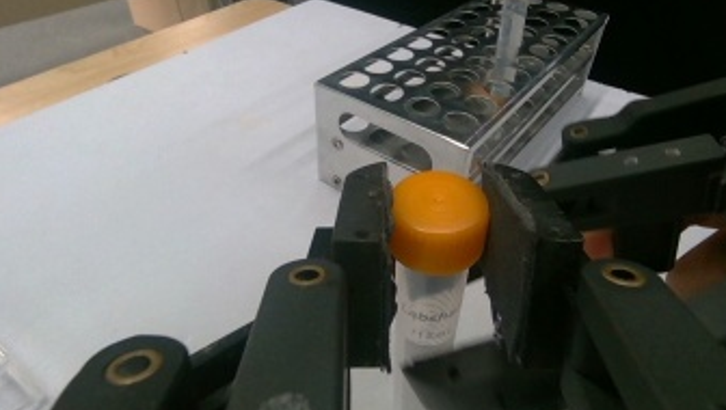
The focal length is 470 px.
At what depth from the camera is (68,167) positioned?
0.325m

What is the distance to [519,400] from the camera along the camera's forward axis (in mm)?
107

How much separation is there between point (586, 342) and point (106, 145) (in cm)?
35.6

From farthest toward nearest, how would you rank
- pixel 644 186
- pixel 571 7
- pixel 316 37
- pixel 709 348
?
pixel 316 37
pixel 571 7
pixel 644 186
pixel 709 348

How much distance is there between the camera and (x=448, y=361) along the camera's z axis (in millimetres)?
112

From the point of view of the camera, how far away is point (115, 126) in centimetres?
36.2

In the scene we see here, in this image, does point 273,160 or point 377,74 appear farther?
point 273,160

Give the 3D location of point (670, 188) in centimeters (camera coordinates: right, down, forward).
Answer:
(8.4, -0.4, 12.3)

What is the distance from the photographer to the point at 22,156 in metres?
0.331

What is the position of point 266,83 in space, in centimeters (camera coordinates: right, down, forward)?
(-8.4, -10.8, 41.7)

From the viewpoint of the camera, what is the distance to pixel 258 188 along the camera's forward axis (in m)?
0.313

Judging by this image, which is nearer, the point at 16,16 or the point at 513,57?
the point at 513,57

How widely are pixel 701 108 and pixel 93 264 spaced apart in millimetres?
289

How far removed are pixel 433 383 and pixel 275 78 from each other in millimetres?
361

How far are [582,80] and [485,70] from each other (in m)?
0.147

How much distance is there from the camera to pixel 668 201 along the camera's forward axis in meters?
0.125

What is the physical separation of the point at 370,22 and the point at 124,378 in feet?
1.717

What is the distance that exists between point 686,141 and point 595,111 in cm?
29.4

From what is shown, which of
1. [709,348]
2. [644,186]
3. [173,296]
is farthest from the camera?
[173,296]

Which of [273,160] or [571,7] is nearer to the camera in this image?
[273,160]

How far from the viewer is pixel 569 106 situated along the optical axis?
38.0 cm

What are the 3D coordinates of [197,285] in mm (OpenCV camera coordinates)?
(-88, 43, 255)

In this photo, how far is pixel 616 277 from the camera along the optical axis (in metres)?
0.070
